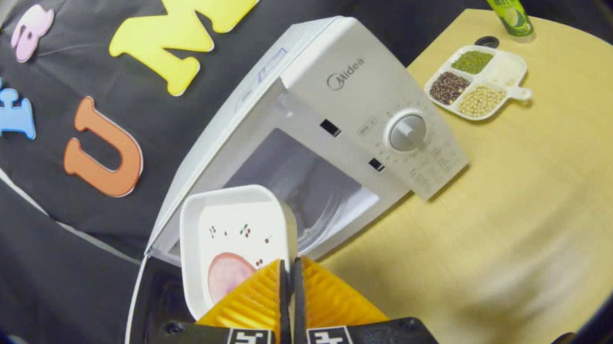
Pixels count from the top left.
I want to know how far point [440, 292] is from the camera.
A) 17.9 inches
B) 3.9 inches
C) 8.3 inches
D) 1.8 inches
C)
How far is point [352, 114] from where the picture was taken?
A) 7.7 inches
B) 14.1 inches
C) 4.2 inches
D) 2.3 inches
A)
How much distance separates the camera from point [383, 186]?
A) 18.6 inches
B) 11.9 inches
B)
Given 4.6 inches, is point [401, 302] nearer the camera than that?
A) No
B) Yes
A)
At what distance from the camera does point [376, 282] appear?
A) 1.1 inches
B) 2.4 inches
C) 5.2 inches
D) 11.1 inches
D)
What distance is point [373, 188] from the camera at?
A) 16.7 inches
B) 8.5 inches
C) 6.0 inches
D) 11.9 inches
D)
